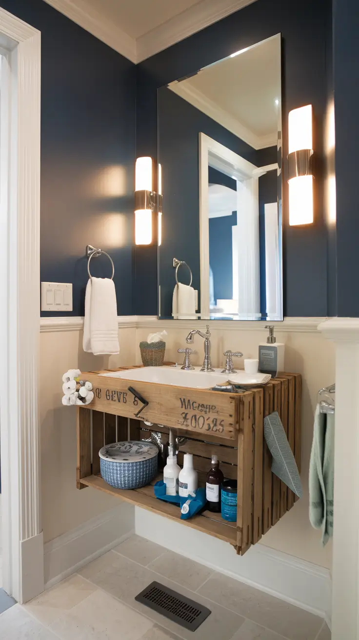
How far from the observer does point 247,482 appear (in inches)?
48.3

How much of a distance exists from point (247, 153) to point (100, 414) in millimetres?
1313

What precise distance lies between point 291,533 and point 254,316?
34.8 inches

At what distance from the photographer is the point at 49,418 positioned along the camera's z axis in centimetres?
170

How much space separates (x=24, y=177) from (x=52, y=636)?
5.48 feet

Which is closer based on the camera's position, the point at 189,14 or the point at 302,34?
the point at 302,34

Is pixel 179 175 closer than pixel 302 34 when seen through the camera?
No

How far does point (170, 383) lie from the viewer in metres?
1.75

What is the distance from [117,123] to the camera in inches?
79.4

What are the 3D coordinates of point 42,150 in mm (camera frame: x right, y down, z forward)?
(-561, -693, 1650)

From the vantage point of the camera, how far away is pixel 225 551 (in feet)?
5.78

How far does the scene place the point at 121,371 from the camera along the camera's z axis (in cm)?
172

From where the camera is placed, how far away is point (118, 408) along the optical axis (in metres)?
1.50

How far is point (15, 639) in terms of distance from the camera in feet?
4.55

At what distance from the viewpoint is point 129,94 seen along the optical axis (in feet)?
6.82

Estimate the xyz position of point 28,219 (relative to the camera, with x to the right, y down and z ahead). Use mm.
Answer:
(-593, -394, 1587)

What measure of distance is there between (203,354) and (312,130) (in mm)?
1016

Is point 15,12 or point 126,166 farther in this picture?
point 126,166

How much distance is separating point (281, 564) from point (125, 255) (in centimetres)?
154

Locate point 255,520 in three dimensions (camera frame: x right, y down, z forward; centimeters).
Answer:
(24, 64, 128)

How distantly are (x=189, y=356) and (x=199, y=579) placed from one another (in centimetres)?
95
